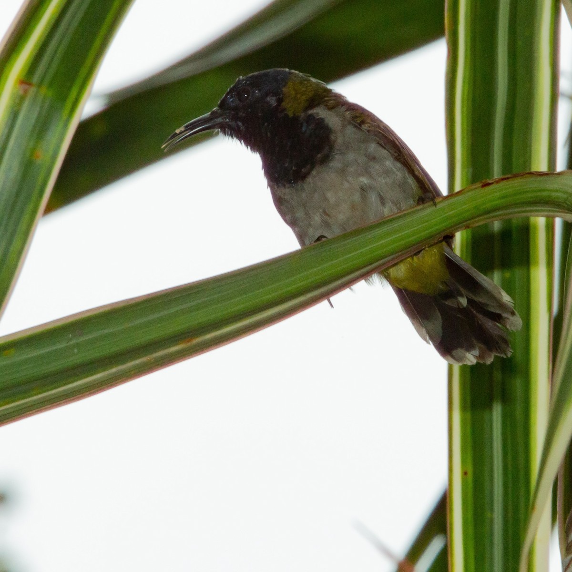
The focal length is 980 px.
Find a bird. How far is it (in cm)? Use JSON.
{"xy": [354, 194], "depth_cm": 28.1}
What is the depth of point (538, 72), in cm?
18.8
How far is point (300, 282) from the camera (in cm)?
15.2
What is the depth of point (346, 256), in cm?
15.4
